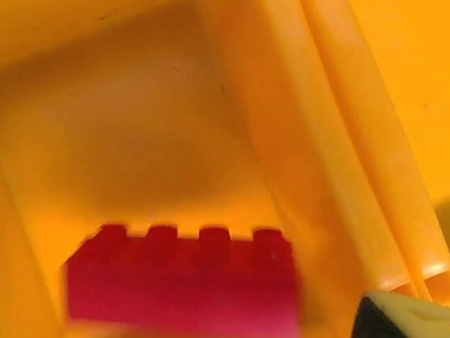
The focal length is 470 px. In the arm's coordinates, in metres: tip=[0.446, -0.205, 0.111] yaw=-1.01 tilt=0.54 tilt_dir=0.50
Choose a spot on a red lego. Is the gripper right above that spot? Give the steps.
Red lego: at (214, 286)
Going straight down, the gripper lands at: (168, 281)
Offset right in the picture ≈ 0.012 m
Offset up in the picture ≈ 0.000 m
Picture right, in the arm's axes = (cos(yaw), sin(yaw)) = (cos(-1.01), sin(-1.01)) = (0.532, -0.847)
Picture up, in the arm's axes = (-sin(yaw), cos(yaw)) = (0.847, 0.532)
Move = offset right × picture right + offset up × picture up = 0.012 × (0.532, -0.847) + 0.000 × (0.847, 0.532) = (0.006, -0.010) m
Target = tip + move = (0.446, -0.205) + (0.006, -0.010) = (0.452, -0.215) m
Length of the move = √(0.006² + (-0.010)²) = 0.012 m
Lined up (within 0.02 m)? 0.012 < 0.02, so yes
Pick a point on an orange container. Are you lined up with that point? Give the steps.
Orange container: at (144, 51)
Going straight down, the gripper lands at: (168, 281)
Offset right in the picture ≈ -0.009 m
Offset up in the picture ≈ 0.079 m
Picture right, in the arm's axes = (cos(yaw), sin(yaw)) = (cos(-1.01), sin(-1.01)) = (0.532, -0.847)
Picture up, in the arm's axes = (-sin(yaw), cos(yaw)) = (0.847, 0.532)
Move = offset right × picture right + offset up × picture up = -0.009 × (0.532, -0.847) + 0.079 × (0.847, 0.532) = (0.062, 0.050) m
Target = tip + move = (0.446, -0.205) + (0.062, 0.050) = (0.508, -0.155) m
Length of the move = √(0.062² + 0.050²) = 0.080 m
Lined up (within 0.02 m)? 0.080 ≥ 0.02, so no
